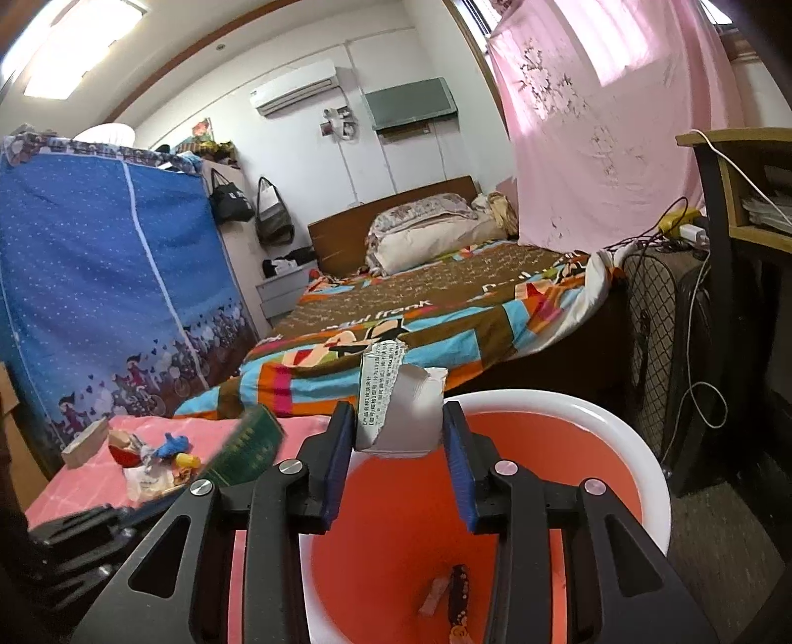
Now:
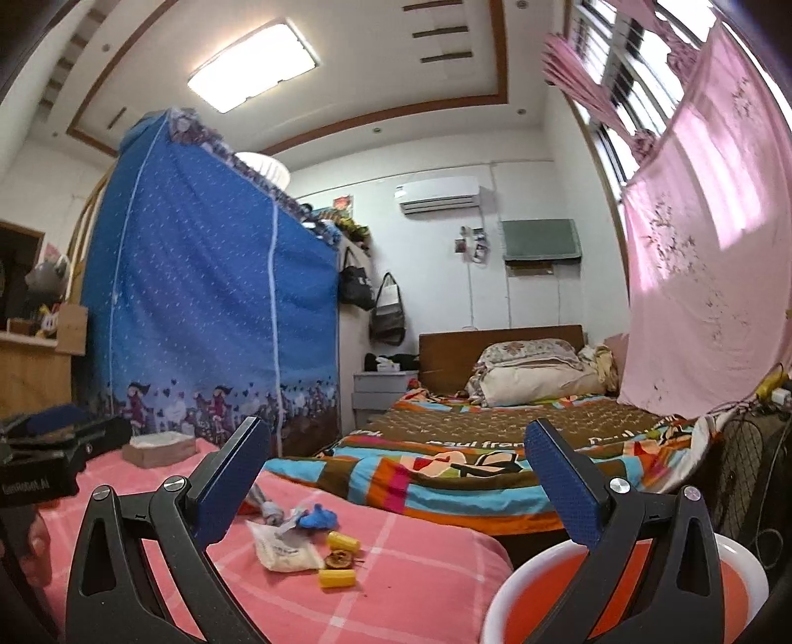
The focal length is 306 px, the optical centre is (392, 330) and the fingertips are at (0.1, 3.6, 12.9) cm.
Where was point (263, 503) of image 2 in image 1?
[141, 448]
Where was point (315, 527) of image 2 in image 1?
[170, 454]
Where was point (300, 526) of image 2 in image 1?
[160, 458]
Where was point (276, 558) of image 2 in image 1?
[142, 491]
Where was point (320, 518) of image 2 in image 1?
[171, 445]
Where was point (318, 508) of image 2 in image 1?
[169, 436]
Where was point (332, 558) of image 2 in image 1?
[179, 478]
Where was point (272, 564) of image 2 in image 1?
[139, 497]
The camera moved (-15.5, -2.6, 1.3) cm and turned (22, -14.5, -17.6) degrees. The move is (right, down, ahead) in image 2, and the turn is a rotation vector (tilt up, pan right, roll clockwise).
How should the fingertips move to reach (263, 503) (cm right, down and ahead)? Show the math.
In image 1: (141, 448)
Lens distortion: too large to triangulate
Estimated depth ≈ 27.0 cm
Right of the camera ≈ -14.0 cm
Down from the camera ≈ 18.6 cm
From the fingertips = (right, down, depth) - fingertips = (-14.0, 18.6, 27.0) - (0.1, 3.6, 12.9) = (-14.1, 15.0, 14.1) cm
If I closed now, would that point be between the fingertips? no
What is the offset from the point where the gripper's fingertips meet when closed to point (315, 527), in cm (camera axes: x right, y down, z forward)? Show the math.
In image 1: (170, 454)
Lens distortion: too large to triangulate
Estimated depth ≈ 24.0 cm
Right of the camera ≈ -7.3 cm
Down from the camera ≈ 18.7 cm
From the fingertips = (right, down, depth) - fingertips = (-7.3, 18.7, 24.0) - (0.1, 3.6, 12.9) = (-7.4, 15.1, 11.1) cm
If I closed now, would that point be between the fingertips? no
